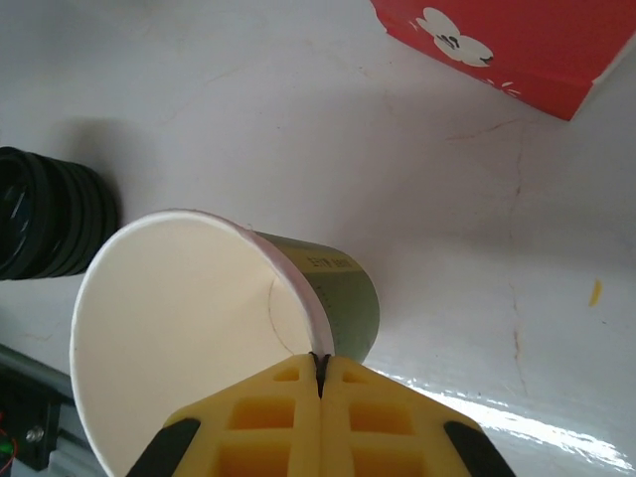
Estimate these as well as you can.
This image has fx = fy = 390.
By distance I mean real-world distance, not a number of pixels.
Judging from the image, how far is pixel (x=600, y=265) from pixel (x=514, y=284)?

1.5 inches

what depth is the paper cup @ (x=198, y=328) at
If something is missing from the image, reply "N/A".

6.1 inches

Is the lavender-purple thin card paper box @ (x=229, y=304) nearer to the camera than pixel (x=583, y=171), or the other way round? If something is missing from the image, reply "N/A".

N/A

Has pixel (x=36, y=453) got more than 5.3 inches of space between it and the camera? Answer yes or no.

Yes

